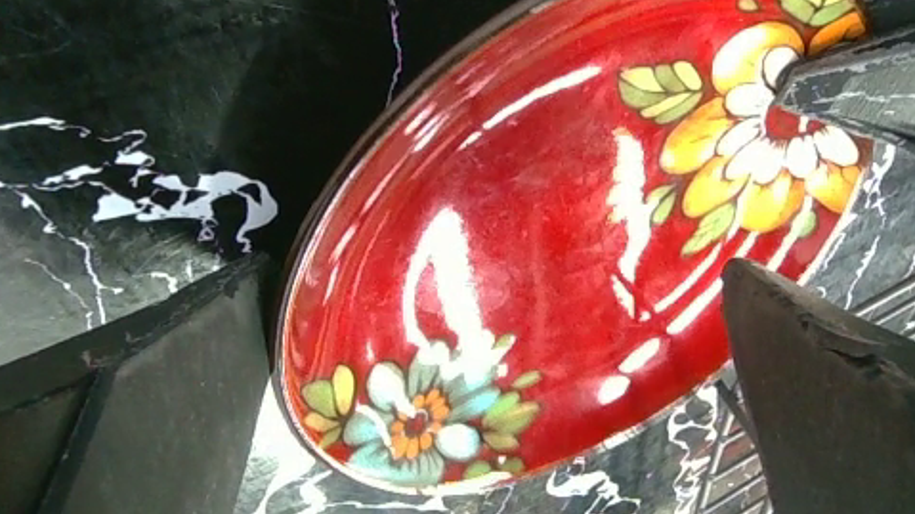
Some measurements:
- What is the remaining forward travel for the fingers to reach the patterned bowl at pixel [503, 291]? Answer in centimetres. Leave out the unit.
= 1.2
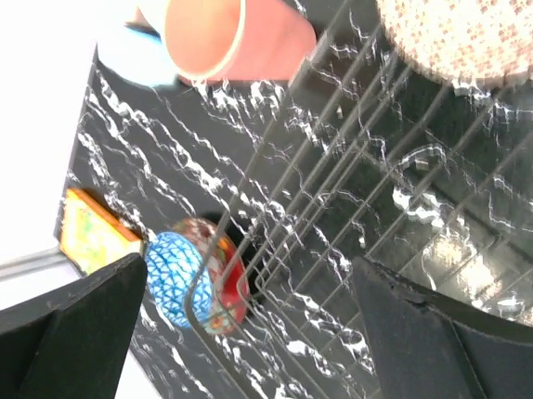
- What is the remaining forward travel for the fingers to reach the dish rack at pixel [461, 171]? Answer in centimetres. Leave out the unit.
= 13.1
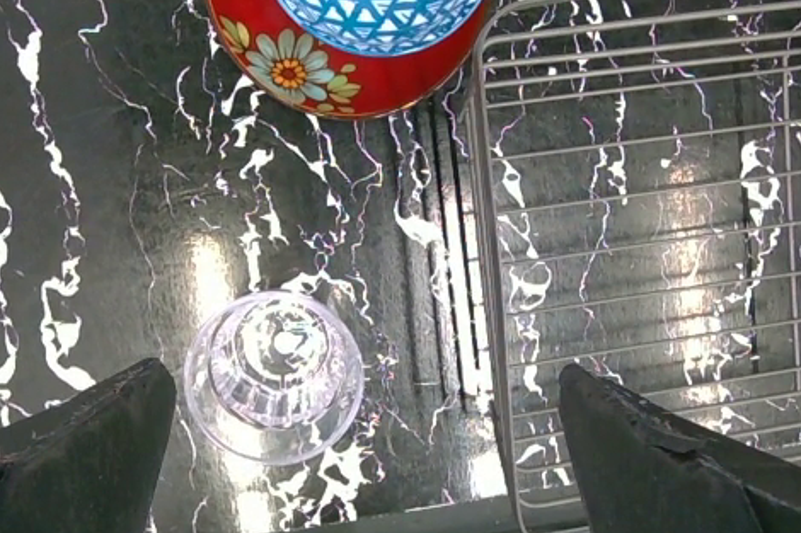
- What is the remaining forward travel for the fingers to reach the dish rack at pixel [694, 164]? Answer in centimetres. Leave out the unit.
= 24.1
